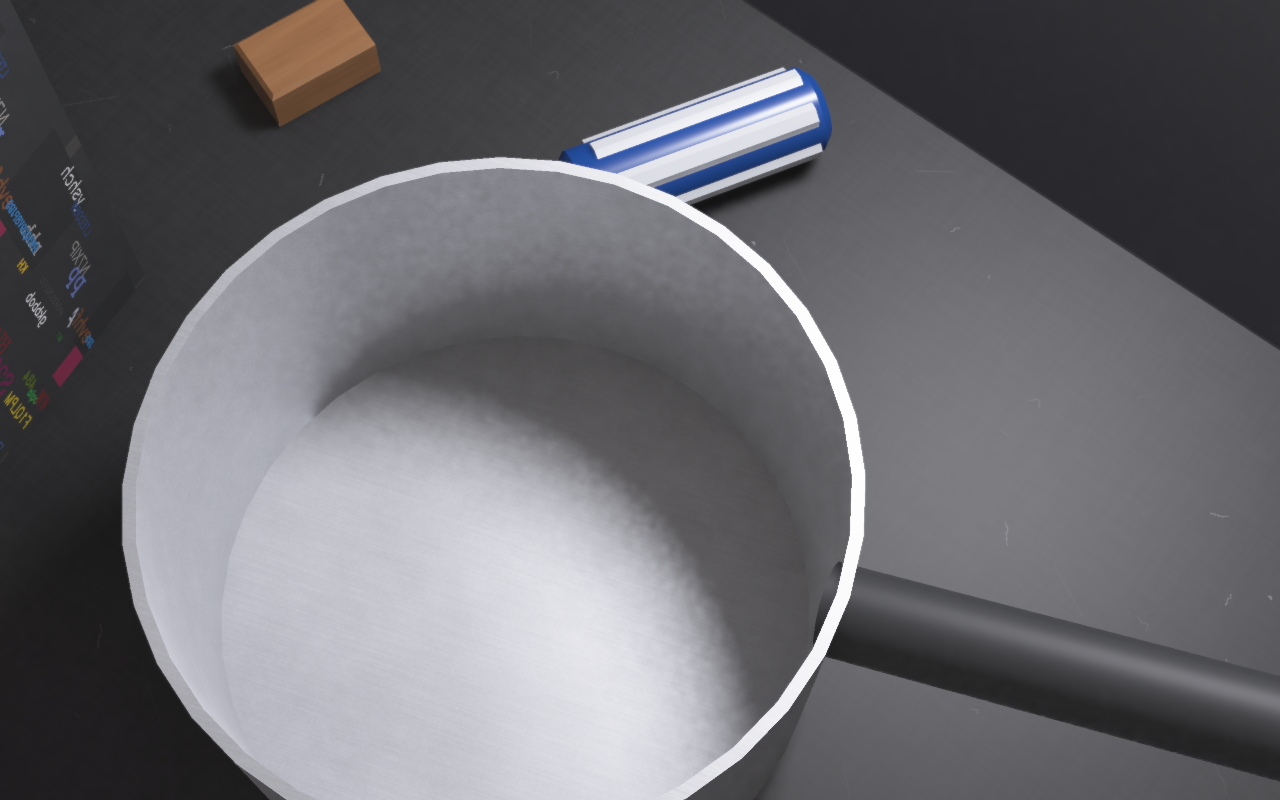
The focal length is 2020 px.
Q1. I want to know how far pixel (295,495) is from the camera. Answer in centimeters. Use a full sentence.
A1. From the viewpoint of this photo, pixel (295,495) is 56 centimeters away.

Q2. What depth does the camera see the pot at (554,514) at? Answer in centimeters. Use a full sentence.
A2. The estimated depth of the pot at (554,514) from the camera is 56 centimeters.

Q3. What depth would a depth sensor at the camera report for pixel (15,334)? Answer in centimeters. Use a full sentence.
A3. From the look of it, pixel (15,334) is 54 centimeters from the camera.

Q4. Tell me the distance from the viewpoint to the block at (307,58). Answer in centimeters. Use a full sentence.
A4. In camera coordinates, the block at (307,58) has a depth of 60 centimeters.

